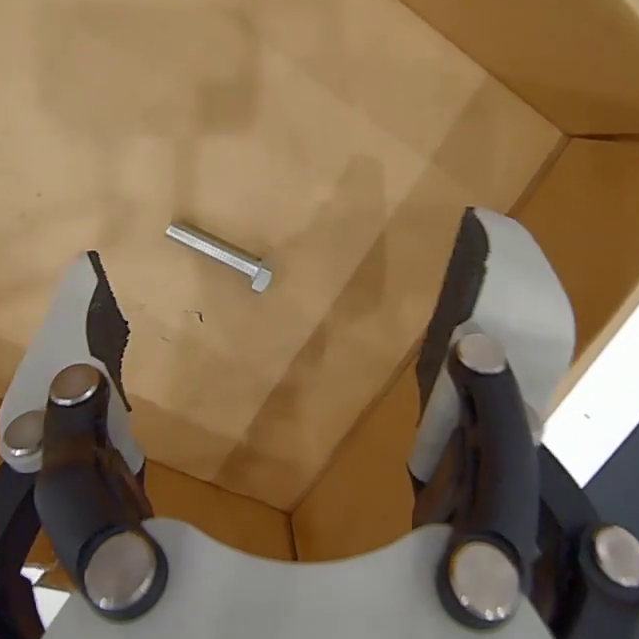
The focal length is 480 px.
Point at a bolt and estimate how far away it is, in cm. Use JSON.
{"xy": [219, 257], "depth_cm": 17.0}
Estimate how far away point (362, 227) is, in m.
0.18
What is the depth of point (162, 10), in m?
0.15
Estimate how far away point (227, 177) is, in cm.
17.0
